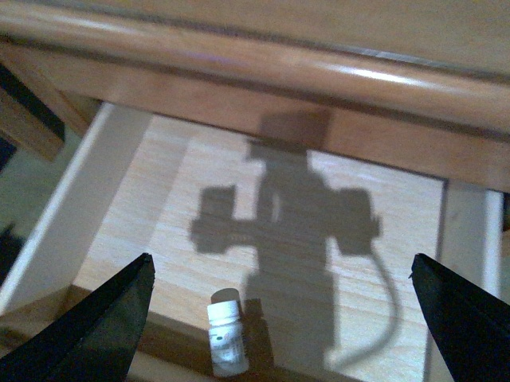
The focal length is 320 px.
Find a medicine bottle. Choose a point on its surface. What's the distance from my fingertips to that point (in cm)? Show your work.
Where the fingertips would meet: at (280, 266), depth ≈ 10.0 cm
Medicine bottle: at (227, 343), depth ≈ 25.9 cm
Ahead = object depth − fingertip depth = 25.9 − 10.0 = 15.9 cm
Right of the fingertips ≈ -3.1 cm
Down from the fingertips ≈ 9.9 cm
Distance = √(ahead² + right² + down²) = √(15.9² + (-3.1)² + 9.9²) = 19.0 cm
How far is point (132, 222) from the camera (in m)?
0.33
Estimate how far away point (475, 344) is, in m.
0.07
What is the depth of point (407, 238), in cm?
30.3
